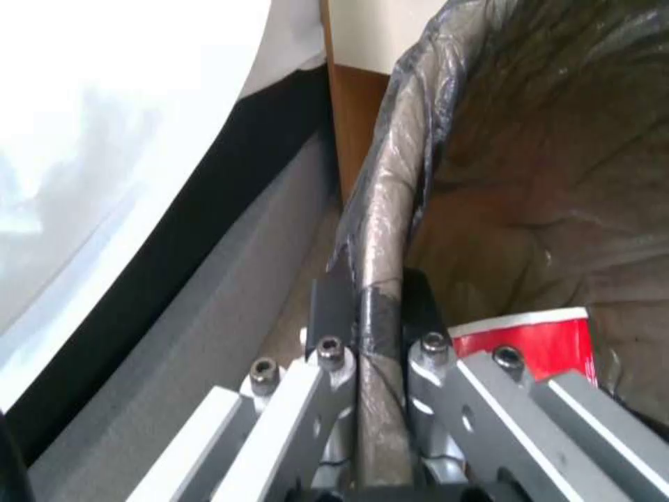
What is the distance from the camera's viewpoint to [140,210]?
264 mm

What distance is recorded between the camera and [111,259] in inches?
10.00

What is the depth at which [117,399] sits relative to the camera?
0.349m

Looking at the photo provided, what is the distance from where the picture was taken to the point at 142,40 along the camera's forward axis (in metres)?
0.251

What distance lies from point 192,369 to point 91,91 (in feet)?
0.907

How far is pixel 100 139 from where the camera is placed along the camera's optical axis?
0.787ft

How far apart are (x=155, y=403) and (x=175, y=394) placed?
0.030 meters

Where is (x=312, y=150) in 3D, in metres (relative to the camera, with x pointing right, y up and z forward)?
(-0.035, 0.140, 0.614)

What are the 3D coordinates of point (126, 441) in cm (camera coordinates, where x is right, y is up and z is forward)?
(-22.0, -15.1, 36.3)

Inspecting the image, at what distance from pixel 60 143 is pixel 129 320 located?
0.163m

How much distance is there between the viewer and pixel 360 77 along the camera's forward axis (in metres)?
0.686

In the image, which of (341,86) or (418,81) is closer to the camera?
(418,81)

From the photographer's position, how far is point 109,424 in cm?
34.3

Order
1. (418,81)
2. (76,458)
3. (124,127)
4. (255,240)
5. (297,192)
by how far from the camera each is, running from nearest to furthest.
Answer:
(418,81) < (124,127) < (76,458) < (255,240) < (297,192)

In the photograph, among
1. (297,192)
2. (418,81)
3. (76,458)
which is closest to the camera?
(418,81)

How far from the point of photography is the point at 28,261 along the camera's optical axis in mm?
221

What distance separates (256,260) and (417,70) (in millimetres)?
412

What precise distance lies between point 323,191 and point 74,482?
51.1cm

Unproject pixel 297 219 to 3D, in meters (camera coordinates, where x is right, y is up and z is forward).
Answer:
(-0.063, 0.047, 0.612)

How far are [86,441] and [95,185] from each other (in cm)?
20.8

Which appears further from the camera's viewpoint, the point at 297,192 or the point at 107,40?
the point at 297,192

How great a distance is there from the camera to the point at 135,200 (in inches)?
10.25

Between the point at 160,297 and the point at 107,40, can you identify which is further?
the point at 160,297
